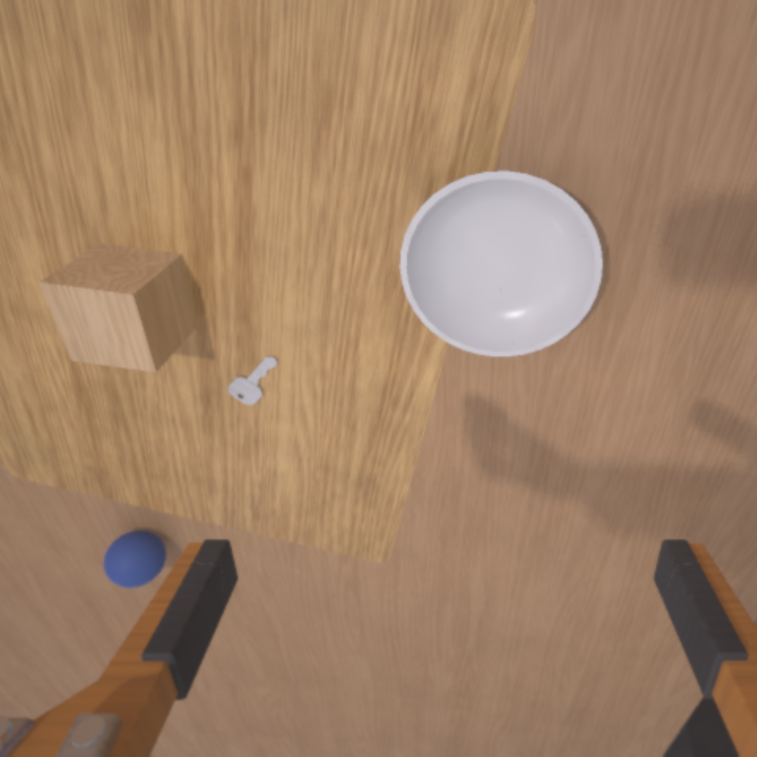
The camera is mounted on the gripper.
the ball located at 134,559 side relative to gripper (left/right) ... left
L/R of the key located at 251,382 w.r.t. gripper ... left
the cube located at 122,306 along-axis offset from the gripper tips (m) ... 0.150
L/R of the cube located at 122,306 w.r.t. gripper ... left
